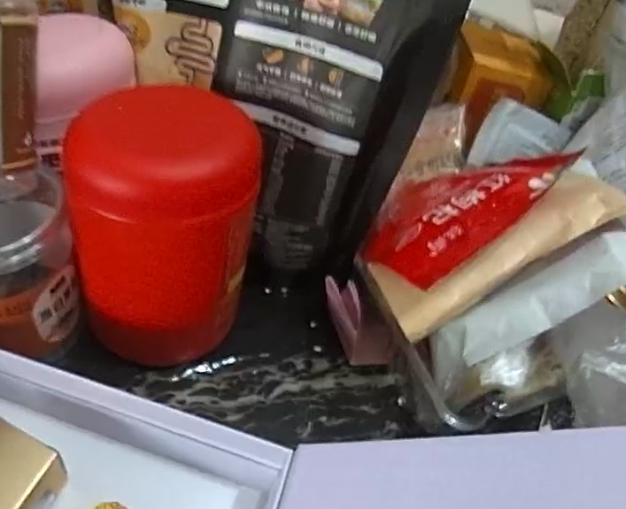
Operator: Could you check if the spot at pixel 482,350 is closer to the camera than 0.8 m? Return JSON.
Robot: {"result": true}
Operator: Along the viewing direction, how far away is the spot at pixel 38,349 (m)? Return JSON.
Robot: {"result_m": 0.292}
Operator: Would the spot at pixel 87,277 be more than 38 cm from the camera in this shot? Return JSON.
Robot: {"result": false}
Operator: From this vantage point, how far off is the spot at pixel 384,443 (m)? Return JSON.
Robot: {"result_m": 0.227}
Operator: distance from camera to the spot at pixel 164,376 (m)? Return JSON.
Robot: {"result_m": 0.323}
